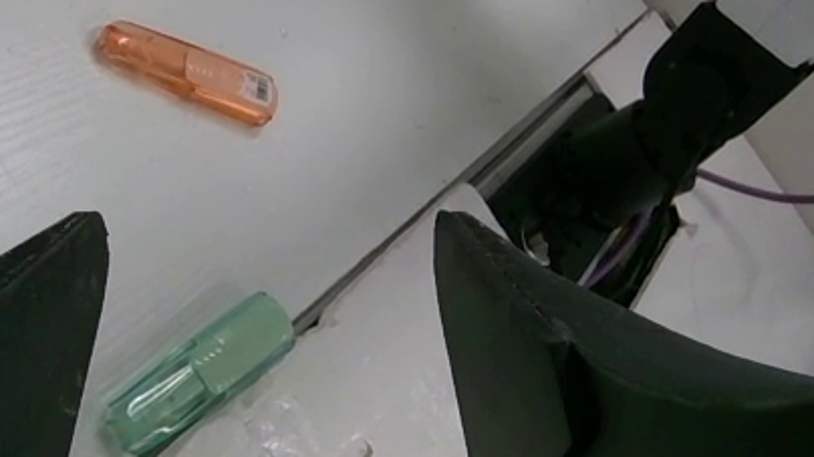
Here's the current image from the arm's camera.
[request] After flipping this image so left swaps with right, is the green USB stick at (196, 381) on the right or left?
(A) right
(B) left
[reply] (A) right
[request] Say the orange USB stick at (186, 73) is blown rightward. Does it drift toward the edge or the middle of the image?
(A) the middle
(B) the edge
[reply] (A) the middle
